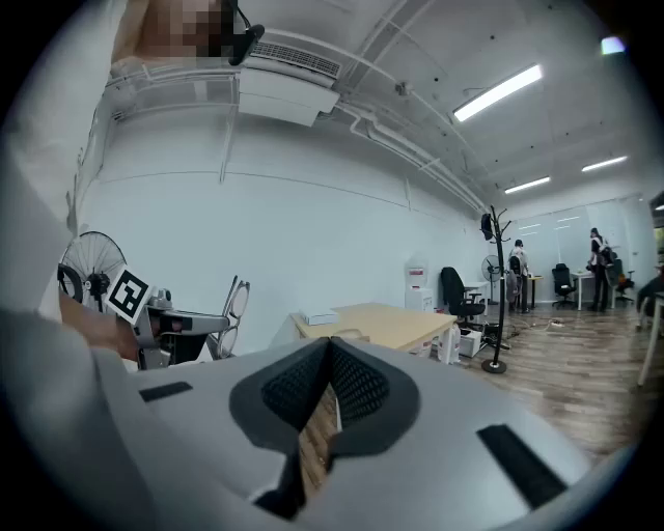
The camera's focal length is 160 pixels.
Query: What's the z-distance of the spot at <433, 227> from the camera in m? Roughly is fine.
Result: 2.6 m.
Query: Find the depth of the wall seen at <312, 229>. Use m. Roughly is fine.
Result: 1.6 m.
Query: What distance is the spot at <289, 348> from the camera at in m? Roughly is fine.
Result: 0.1 m.
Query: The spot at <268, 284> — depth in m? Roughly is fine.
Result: 1.4 m.
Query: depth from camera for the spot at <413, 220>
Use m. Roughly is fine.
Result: 2.4 m.
